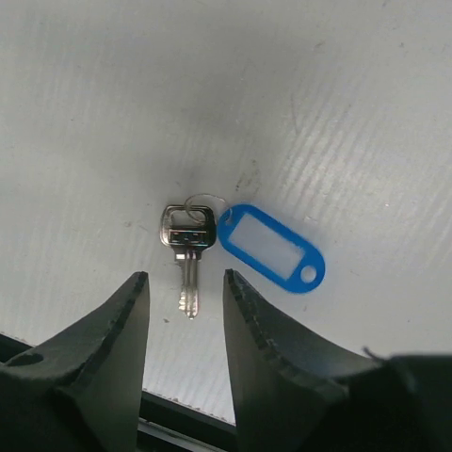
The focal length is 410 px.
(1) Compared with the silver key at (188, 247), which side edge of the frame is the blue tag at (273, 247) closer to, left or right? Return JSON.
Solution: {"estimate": "right"}
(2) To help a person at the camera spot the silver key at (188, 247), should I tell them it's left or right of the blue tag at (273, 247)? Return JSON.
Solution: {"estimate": "left"}
